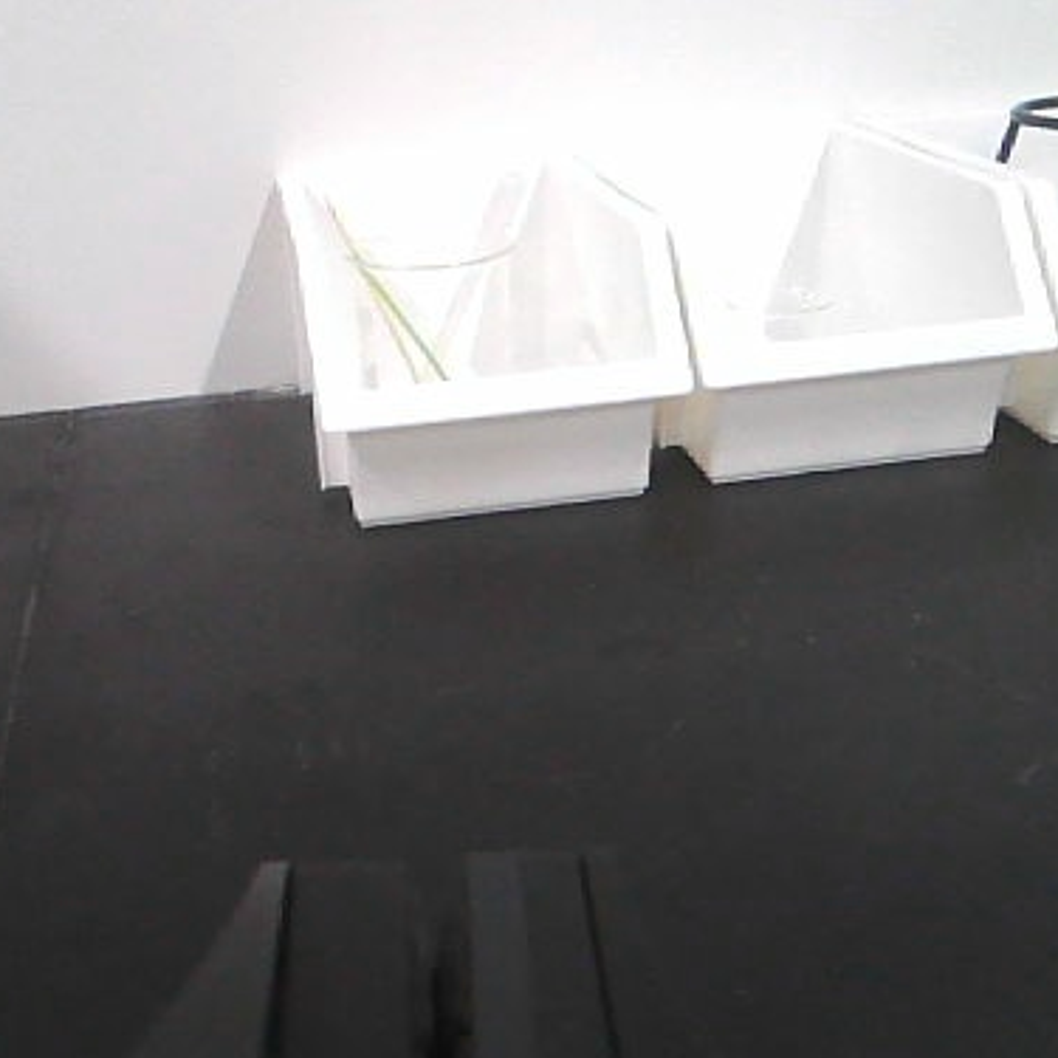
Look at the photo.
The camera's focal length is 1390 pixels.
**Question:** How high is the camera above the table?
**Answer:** approximately 25.0 cm

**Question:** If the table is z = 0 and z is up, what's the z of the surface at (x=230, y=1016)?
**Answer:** approximately 18.5 cm

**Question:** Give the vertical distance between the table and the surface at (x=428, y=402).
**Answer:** approximately 6.2 cm

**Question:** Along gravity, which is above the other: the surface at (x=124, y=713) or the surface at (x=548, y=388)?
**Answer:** the surface at (x=548, y=388)

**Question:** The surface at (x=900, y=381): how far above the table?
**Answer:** approximately 4.3 cm

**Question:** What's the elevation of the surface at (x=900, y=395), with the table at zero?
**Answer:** approximately 3.6 cm

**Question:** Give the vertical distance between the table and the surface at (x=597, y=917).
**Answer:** approximately 18.2 cm

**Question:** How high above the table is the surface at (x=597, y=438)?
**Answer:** approximately 3.2 cm

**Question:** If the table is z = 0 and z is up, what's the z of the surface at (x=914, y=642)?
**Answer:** approximately 0.0 cm

